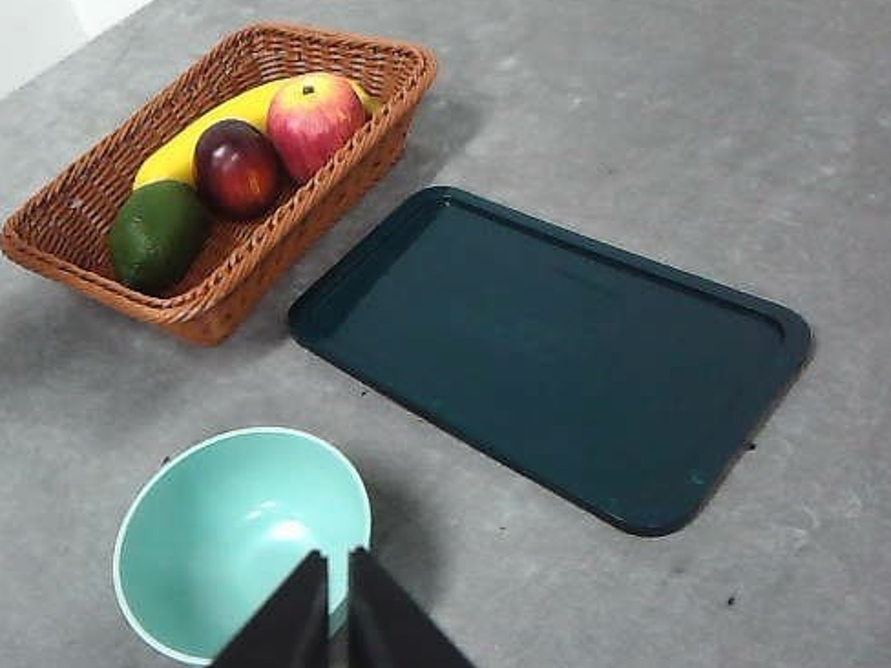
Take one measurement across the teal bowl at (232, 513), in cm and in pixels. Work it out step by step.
True size ≈ 11.9 cm
Edge pixels: (113, 577), (368, 505)
Size in the image = √((368 - 113)² + (577 - 505)²) = 265 px
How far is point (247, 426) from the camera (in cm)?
48.7
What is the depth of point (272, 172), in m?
0.567
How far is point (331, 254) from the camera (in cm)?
56.8
